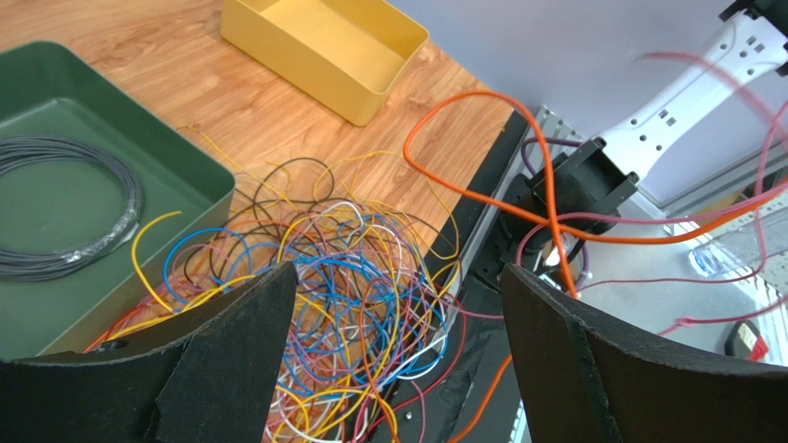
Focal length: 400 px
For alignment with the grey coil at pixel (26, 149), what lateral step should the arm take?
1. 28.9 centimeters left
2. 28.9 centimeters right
1.
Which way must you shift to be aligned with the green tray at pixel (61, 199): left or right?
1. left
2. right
1.
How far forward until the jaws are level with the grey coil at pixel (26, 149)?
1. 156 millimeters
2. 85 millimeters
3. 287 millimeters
1.
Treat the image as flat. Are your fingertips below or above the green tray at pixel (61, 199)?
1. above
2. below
2.
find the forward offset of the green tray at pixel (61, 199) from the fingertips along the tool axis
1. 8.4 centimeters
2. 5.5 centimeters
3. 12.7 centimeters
3.
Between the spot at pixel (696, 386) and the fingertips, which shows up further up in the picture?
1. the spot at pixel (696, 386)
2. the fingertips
2.
